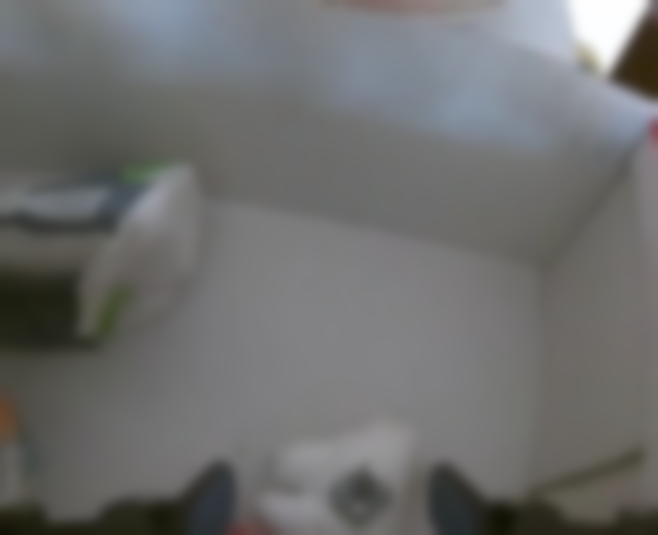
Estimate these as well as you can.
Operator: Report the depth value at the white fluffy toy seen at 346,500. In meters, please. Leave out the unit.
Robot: 0.161
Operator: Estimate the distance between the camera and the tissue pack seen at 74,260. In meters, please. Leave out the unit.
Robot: 0.170
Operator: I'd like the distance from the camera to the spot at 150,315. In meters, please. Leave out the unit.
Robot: 0.207
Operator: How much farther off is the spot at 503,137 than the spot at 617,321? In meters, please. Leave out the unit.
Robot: 0.024
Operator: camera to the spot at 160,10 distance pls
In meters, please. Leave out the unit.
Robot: 0.162
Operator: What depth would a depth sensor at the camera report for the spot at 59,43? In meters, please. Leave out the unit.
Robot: 0.176
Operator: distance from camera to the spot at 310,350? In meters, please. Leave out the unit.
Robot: 0.216
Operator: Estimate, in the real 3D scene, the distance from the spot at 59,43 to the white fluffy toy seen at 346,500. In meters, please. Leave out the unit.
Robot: 0.187
